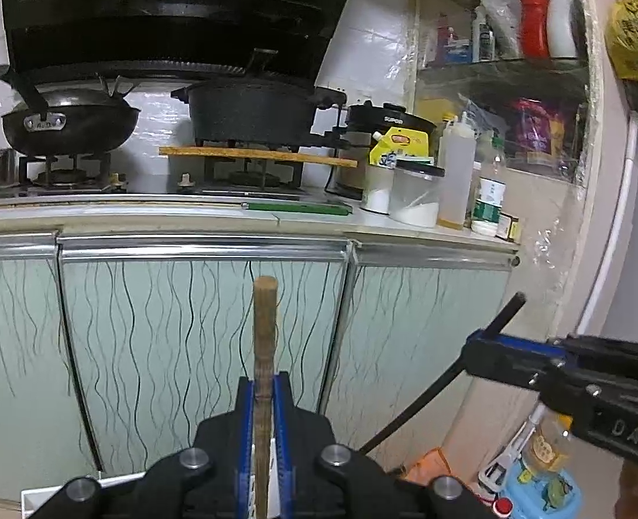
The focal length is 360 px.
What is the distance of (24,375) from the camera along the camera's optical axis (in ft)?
1.407

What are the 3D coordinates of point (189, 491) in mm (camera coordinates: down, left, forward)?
(51, 27, 63)

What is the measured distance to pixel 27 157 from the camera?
587 millimetres

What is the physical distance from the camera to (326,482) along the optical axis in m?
0.069

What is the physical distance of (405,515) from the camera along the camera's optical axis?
0.199ft

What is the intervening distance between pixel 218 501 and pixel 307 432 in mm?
30

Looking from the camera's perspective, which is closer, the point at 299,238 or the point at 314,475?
the point at 314,475

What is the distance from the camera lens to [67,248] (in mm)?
417

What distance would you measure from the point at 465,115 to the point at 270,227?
503 mm

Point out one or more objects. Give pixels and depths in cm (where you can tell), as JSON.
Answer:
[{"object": "wok", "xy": [67, 123], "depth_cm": 50.7}, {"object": "brown wooden chopstick", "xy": [264, 324]}, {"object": "black chopstick", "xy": [423, 400]}, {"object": "pot", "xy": [254, 112], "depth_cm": 67.5}]

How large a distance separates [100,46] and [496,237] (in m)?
1.103

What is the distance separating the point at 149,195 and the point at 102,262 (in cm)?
13.9

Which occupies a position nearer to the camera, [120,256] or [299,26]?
[120,256]

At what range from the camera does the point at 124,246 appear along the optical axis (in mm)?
451

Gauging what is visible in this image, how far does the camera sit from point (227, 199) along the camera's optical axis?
22.75 inches

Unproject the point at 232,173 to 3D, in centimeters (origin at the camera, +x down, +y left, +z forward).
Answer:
(-20.4, 19.6, 80.4)

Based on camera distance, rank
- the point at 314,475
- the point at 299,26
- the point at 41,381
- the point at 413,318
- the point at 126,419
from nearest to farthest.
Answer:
the point at 314,475, the point at 41,381, the point at 126,419, the point at 413,318, the point at 299,26

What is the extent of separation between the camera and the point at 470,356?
0.160 m
